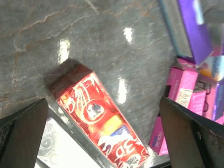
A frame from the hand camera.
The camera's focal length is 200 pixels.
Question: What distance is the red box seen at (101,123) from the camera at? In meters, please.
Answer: 0.263

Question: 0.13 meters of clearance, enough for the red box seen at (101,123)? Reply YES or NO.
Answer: YES

